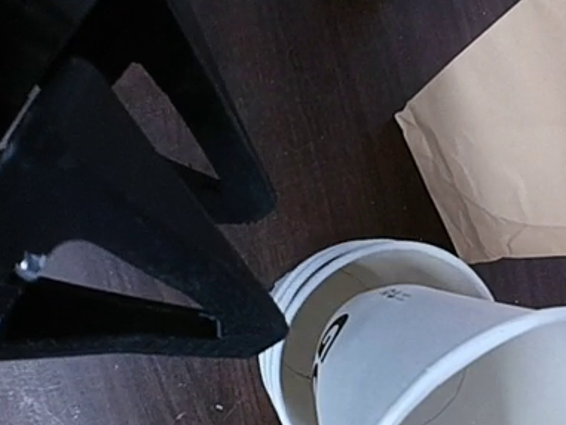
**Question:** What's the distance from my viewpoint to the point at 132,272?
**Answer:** 0.297 meters.

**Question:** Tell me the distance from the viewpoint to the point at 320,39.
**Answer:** 0.329 meters.

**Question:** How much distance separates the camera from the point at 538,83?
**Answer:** 0.183 meters.

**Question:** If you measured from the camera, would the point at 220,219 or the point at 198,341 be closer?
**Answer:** The point at 198,341.

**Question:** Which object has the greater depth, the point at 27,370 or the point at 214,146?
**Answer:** The point at 27,370.

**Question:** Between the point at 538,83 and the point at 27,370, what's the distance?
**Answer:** 0.320 meters.

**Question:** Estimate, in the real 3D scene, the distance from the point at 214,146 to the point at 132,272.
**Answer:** 0.186 meters.

